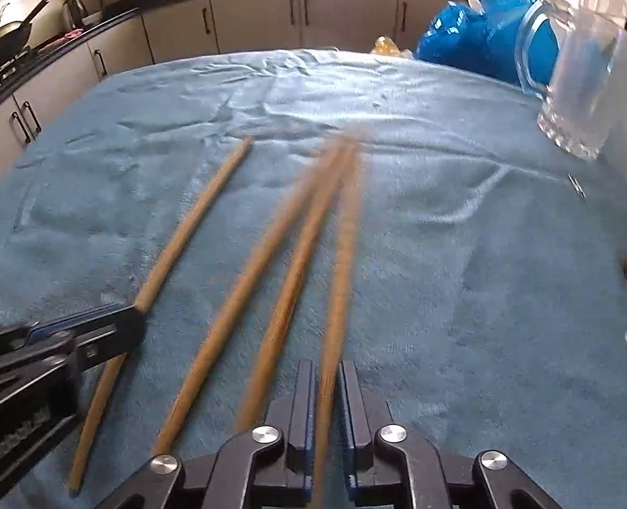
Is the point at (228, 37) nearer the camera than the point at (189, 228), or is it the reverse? The point at (189, 228).
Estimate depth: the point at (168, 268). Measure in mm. Somewhere near 156 millimetres.
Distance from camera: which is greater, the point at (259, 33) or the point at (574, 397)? The point at (259, 33) is more distant.
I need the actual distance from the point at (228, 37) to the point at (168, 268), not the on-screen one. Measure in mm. They're about 1383 millimetres apart.
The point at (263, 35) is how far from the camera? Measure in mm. Looks like 1117 millimetres.
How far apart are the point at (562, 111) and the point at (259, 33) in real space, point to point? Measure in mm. Looks like 1257 millimetres.
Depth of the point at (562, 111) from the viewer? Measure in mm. Around 229 millimetres.
